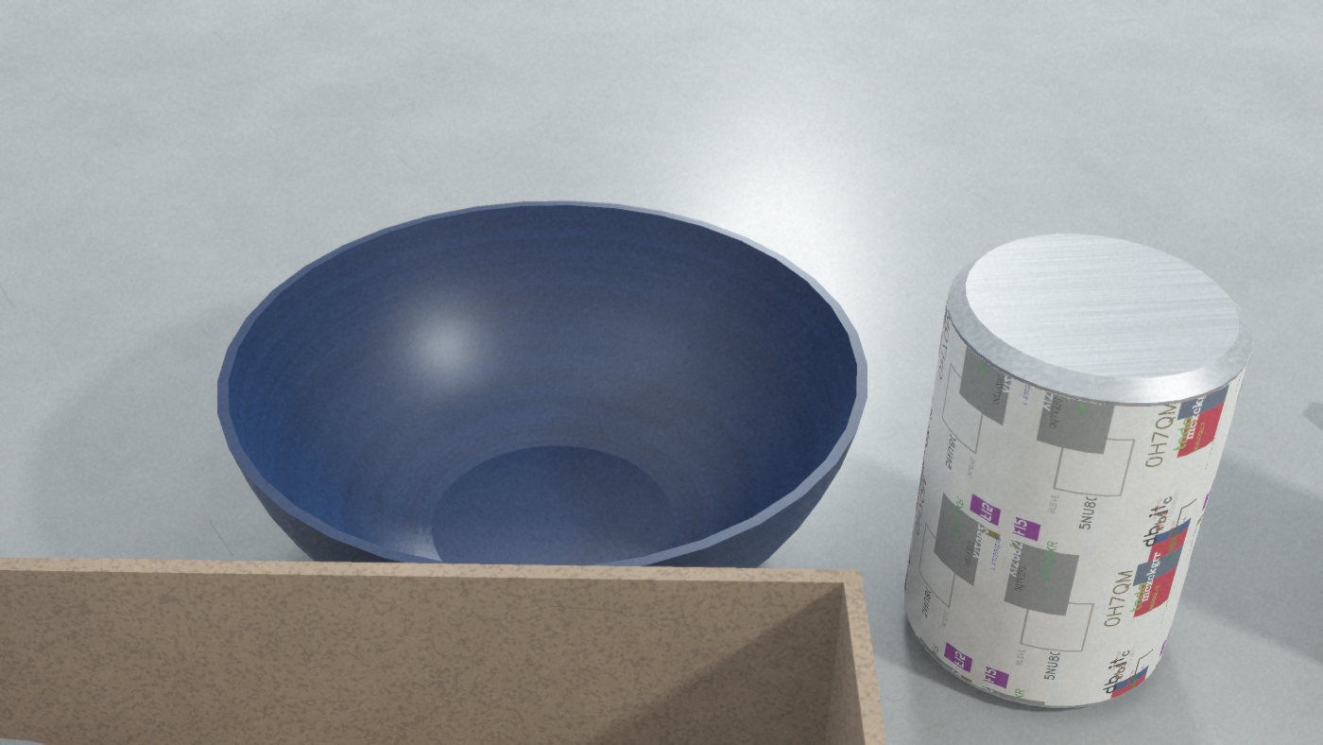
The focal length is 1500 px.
Q: Tell me how far into the scene the point at (644,388) sits, measured from the camera.
A: 499 millimeters
Q: Is the separation between the can at (1069,464) and the camera under 200 millimeters? Yes or no?
A: no
Q: What's the range from the camera to the bowl at (544,392)?
A: 503 millimeters
